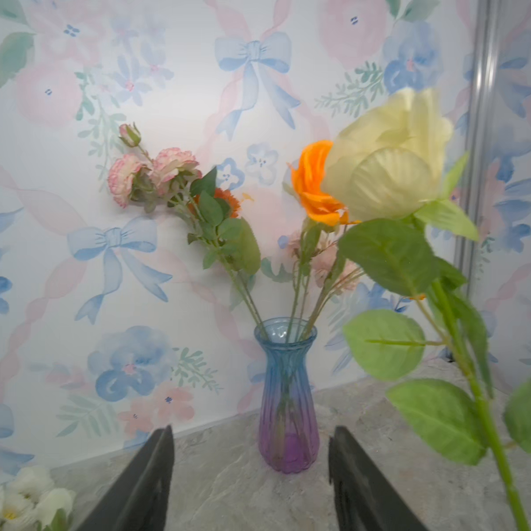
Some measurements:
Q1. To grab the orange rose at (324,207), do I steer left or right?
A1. Right

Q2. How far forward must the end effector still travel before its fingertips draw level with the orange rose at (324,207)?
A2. 204 millimeters

